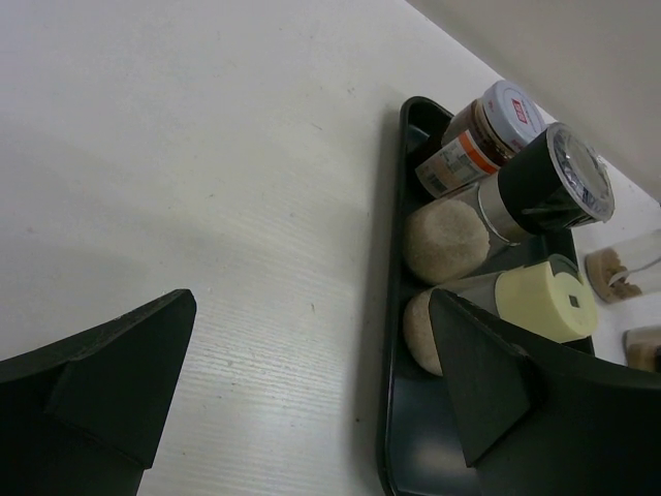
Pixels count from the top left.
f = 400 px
[request] Report fingertip-to-jar at pixel <499, 123> range.
[reply] It's 22.1 cm.
[request] Please report the left/right offset of the black tray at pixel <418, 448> from the gripper.
[reply] 6.6 cm right or so.
